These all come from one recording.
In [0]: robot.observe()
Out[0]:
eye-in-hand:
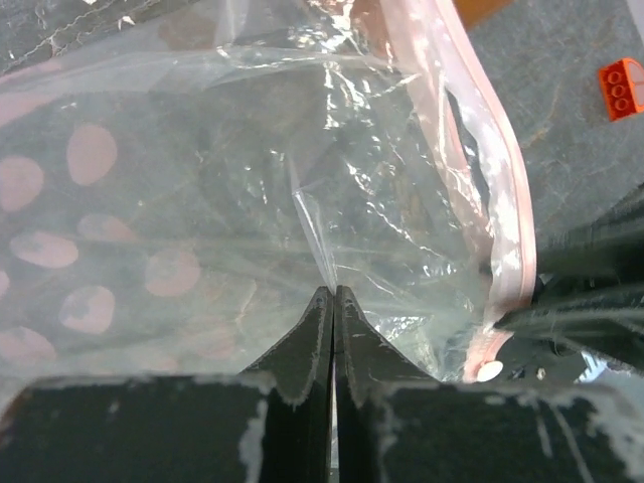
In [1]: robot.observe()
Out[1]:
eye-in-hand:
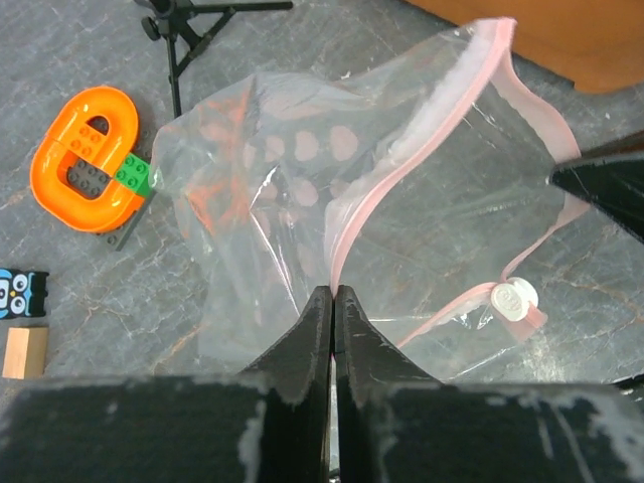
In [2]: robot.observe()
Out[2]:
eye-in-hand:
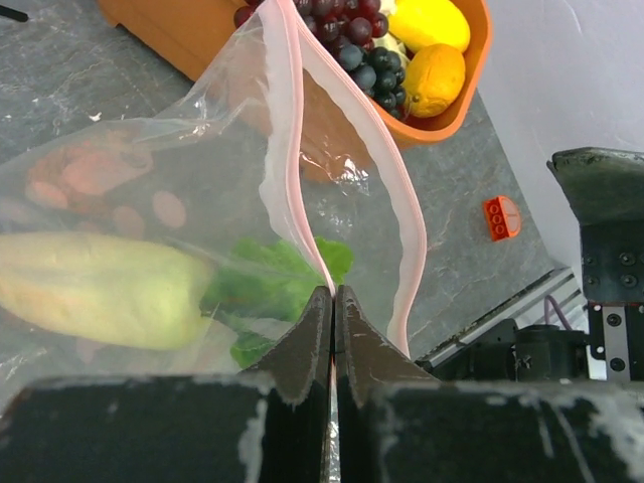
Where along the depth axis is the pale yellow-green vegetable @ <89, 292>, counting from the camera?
0.296 m
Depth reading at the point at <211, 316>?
0.305 m
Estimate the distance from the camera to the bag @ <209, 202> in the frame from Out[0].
0.313 m
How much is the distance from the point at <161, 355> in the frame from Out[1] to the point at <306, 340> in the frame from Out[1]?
0.384 m
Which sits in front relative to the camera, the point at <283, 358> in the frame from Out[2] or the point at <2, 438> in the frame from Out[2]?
The point at <2, 438> in the frame from Out[2]
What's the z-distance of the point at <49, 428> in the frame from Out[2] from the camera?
0.032 m
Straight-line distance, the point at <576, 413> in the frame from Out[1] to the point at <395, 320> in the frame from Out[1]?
0.369 m
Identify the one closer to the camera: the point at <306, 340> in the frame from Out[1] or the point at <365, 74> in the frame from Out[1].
The point at <306, 340> in the frame from Out[1]
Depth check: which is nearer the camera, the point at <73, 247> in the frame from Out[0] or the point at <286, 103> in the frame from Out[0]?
The point at <73, 247> in the frame from Out[0]
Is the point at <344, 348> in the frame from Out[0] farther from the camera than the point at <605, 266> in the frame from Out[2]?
No
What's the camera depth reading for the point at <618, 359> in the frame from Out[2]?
0.189 m
